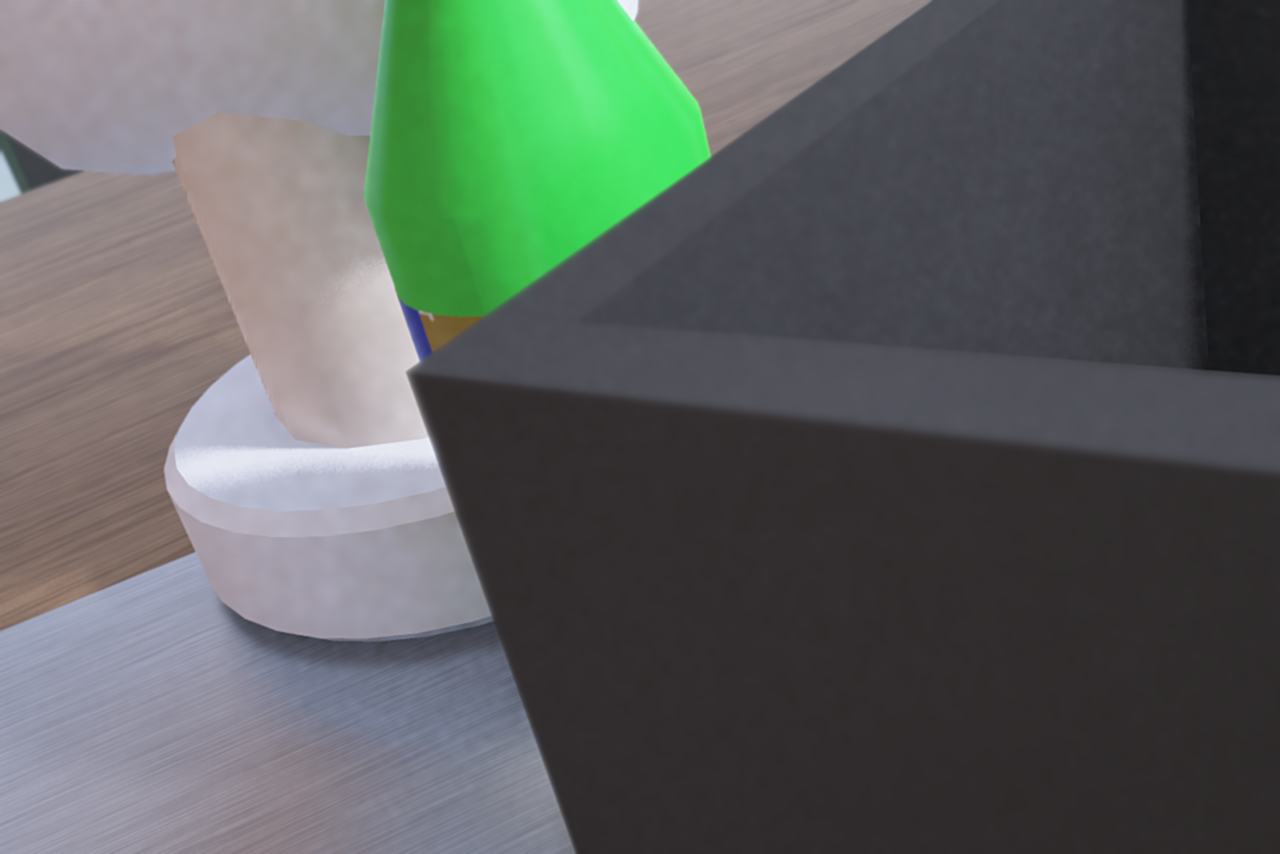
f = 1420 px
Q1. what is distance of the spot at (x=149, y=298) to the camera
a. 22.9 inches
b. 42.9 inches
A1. a. 22.9 inches

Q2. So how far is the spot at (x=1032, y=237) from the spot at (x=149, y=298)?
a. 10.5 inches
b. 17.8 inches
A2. b. 17.8 inches

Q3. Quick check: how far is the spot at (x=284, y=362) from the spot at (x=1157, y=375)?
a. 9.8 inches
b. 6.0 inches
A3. a. 9.8 inches

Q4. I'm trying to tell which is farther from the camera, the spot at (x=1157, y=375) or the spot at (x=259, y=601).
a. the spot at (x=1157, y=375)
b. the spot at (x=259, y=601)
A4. b. the spot at (x=259, y=601)

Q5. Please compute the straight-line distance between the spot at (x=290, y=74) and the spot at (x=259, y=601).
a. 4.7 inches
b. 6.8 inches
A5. a. 4.7 inches

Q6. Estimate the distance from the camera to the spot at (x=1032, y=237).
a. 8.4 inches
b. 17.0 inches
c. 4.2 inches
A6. a. 8.4 inches

